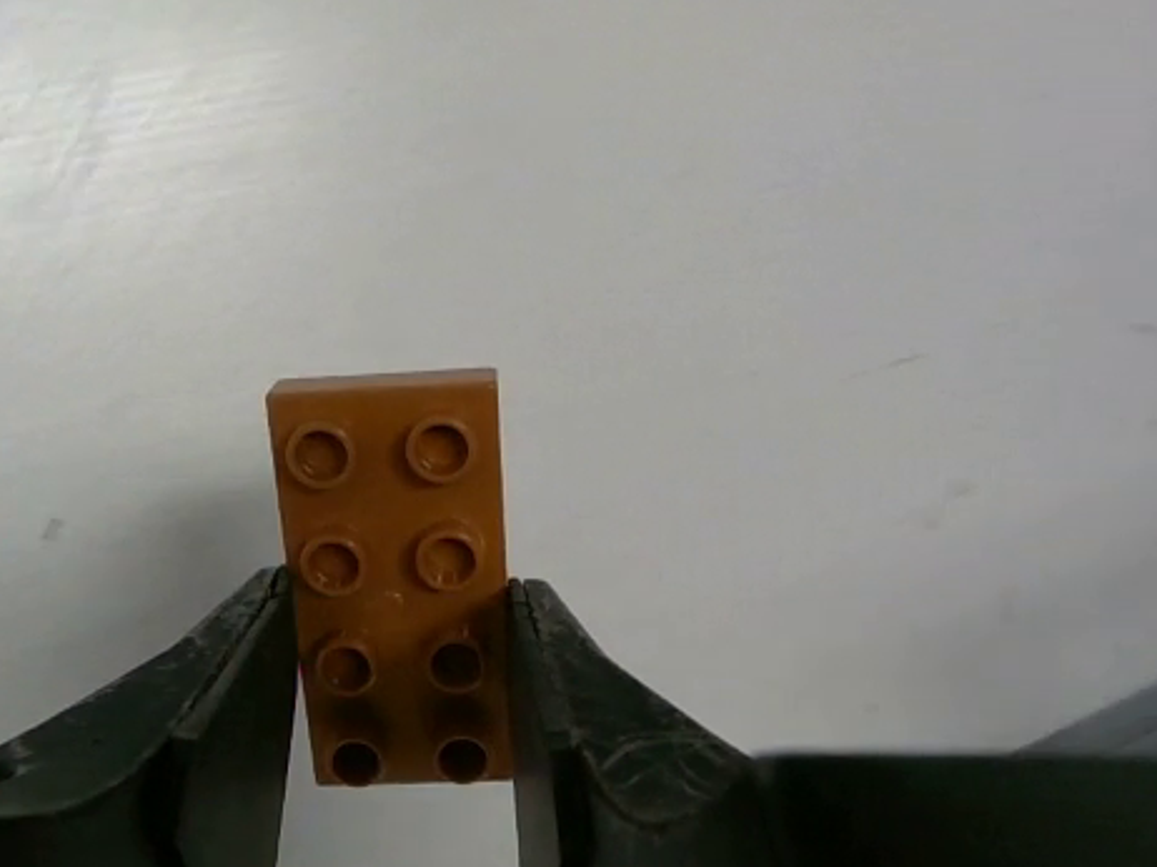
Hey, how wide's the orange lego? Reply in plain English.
The orange lego has a width of 3.0cm.
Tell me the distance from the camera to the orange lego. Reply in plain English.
From the lens, the orange lego is about 13.5cm away.
